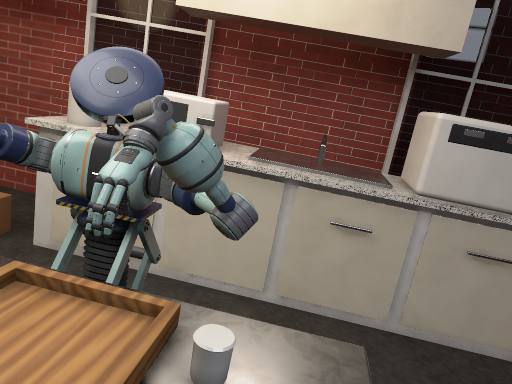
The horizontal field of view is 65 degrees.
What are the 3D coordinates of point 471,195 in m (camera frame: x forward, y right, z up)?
(2.574, 1.389, -0.023)

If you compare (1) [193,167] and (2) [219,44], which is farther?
(2) [219,44]

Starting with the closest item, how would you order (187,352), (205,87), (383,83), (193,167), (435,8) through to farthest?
(193,167) < (187,352) < (435,8) < (383,83) < (205,87)

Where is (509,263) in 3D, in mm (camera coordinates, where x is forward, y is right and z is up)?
(2537, 1611, -454)

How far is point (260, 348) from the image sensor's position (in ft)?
3.05

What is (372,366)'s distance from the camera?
2.41 metres

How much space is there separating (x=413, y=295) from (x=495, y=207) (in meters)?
0.78

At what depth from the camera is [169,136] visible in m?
0.78

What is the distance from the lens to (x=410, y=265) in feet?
8.88

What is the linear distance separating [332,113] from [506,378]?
2.35m

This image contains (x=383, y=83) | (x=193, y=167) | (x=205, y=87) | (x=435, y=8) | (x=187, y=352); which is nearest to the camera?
(x=193, y=167)

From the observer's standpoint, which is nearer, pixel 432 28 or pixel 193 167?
pixel 193 167

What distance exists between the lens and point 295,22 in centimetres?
277.0

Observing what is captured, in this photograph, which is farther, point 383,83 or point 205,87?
point 205,87

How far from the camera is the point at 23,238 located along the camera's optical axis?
320.6 cm

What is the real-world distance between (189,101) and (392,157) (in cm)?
191.5

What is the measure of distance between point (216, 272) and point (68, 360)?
2.19 meters

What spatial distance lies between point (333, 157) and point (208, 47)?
150.0 centimetres

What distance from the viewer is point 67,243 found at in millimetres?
1279

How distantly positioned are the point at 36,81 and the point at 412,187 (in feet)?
11.97

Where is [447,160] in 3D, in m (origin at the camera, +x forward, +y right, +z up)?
(2.550, 1.223, 0.201)

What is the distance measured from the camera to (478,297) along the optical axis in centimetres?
266.8

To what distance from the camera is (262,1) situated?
2.77 m
